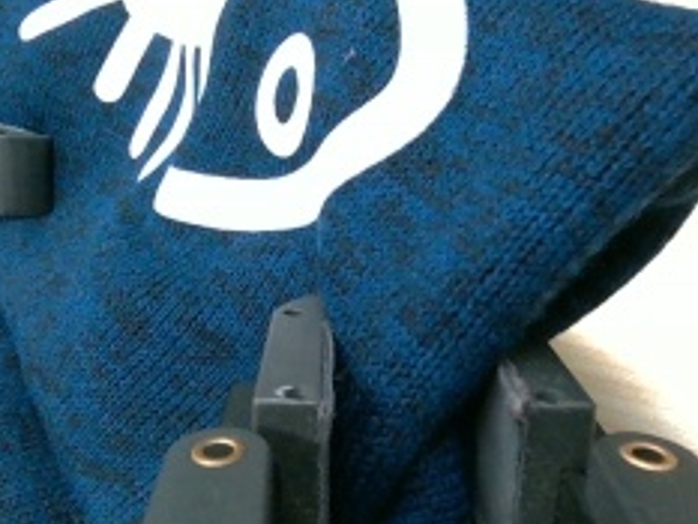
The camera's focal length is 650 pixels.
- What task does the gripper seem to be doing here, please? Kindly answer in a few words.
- Handling a piece of fabric
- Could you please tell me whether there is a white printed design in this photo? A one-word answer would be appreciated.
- Yes
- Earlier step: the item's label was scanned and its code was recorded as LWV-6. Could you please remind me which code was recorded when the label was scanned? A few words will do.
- Code LWV-6
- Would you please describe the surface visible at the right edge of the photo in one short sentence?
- It is a pale, cream-coloured surface that looks brightly lit.
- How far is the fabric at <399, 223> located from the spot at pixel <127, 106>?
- 0.109 m
